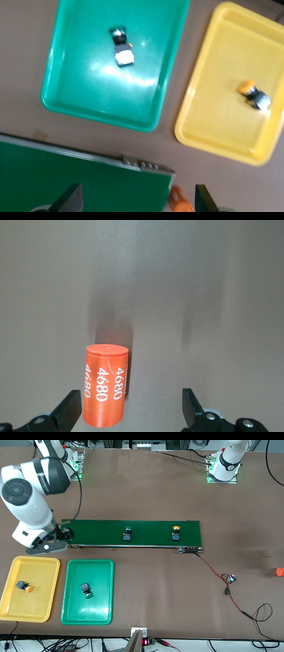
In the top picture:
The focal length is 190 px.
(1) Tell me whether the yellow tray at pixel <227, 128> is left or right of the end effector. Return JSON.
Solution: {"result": "right"}
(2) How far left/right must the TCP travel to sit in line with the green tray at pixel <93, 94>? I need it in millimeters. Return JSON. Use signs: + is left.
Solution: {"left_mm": 121}
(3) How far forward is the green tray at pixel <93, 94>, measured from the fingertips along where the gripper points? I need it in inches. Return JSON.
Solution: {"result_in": 10.9}
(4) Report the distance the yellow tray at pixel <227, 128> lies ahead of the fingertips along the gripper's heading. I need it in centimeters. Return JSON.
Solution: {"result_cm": 32.2}
